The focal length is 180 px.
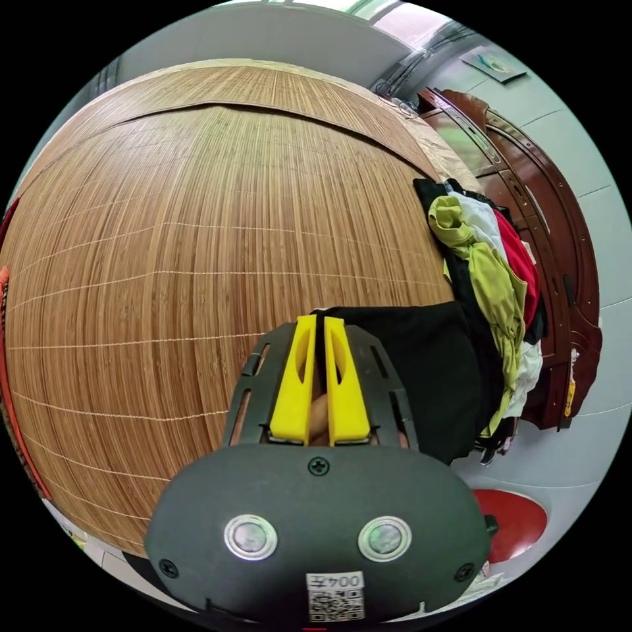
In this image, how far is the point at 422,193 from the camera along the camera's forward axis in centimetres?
36.7

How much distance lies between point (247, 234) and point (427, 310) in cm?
25.4

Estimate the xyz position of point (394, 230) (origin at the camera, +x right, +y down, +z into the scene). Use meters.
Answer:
(0.139, -0.168, 0.304)

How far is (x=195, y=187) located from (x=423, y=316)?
13.64 inches

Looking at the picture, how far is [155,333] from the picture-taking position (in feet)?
0.46

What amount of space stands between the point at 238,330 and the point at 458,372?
32.4cm

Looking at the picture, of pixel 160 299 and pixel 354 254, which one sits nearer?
pixel 160 299

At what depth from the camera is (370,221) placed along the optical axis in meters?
0.28

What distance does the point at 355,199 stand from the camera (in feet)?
0.92

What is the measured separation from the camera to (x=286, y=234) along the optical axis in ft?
0.71

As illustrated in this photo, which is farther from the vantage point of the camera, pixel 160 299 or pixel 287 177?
pixel 287 177

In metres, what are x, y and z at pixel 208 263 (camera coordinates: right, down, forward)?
(-0.117, -0.063, 0.172)

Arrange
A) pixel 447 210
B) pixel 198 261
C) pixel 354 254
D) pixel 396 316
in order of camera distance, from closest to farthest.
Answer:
pixel 198 261, pixel 396 316, pixel 354 254, pixel 447 210

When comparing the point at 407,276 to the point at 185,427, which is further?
the point at 407,276

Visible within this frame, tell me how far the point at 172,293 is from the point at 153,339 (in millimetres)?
49

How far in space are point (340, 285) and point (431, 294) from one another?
0.21 m

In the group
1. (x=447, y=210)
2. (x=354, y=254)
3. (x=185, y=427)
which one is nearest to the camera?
(x=185, y=427)

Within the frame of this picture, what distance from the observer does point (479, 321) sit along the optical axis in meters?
0.34

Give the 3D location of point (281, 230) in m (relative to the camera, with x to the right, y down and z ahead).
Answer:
(-0.046, -0.113, 0.213)

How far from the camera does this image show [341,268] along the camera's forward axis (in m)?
0.24

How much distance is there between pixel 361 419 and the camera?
65mm

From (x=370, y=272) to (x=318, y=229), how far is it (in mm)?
96

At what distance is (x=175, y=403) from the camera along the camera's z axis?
0.14 m
